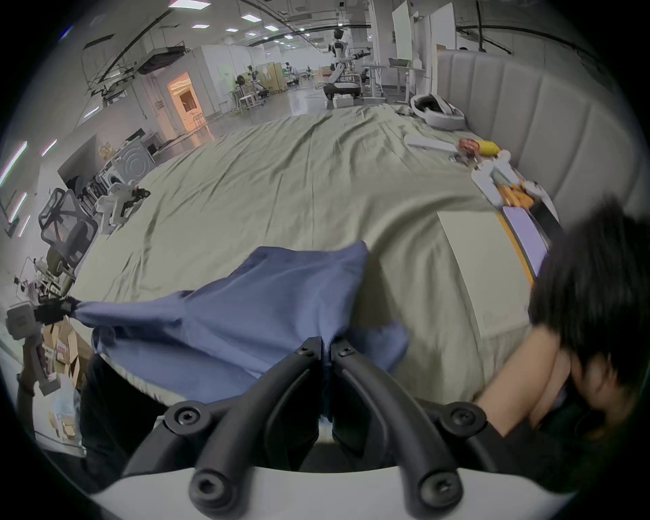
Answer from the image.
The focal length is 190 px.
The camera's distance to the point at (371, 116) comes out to 61.8 cm.
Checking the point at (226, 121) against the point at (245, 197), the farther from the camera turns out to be the point at (226, 121).
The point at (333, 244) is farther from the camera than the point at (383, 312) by 6.7 cm.
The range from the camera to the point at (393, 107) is 69.6 cm.
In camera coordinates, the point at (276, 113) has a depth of 311.6 cm.
